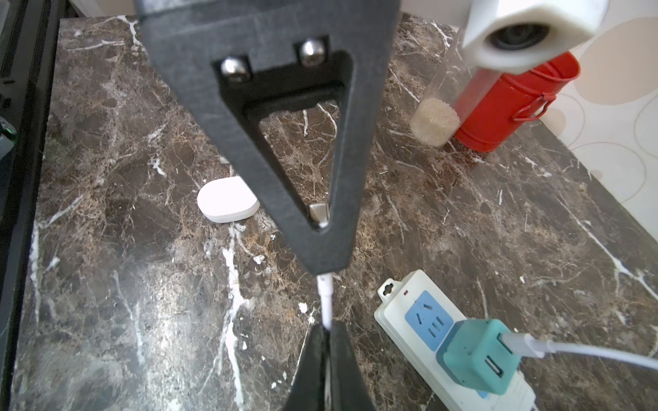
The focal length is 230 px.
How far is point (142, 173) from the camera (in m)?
0.26
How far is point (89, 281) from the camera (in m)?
0.21
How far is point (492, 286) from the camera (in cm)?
25.7
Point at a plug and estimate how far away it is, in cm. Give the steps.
Location: (480, 364)
Endpoints: (464, 386), (496, 319)
Size in pixels = √((496 - 464)² + (386 - 319)²) = 74 px
True size ≈ 5.2 cm
Depth = focal length · true size / size in pixels = 230 · 5.2 / 74 = 16.2 cm
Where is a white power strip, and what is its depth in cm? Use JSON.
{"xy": [407, 341], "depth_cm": 19.5}
